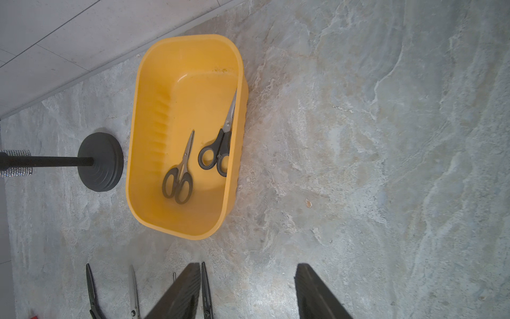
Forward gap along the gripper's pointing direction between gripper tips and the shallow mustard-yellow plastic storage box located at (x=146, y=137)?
Still 219 mm.
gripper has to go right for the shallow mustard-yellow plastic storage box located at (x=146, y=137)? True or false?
False
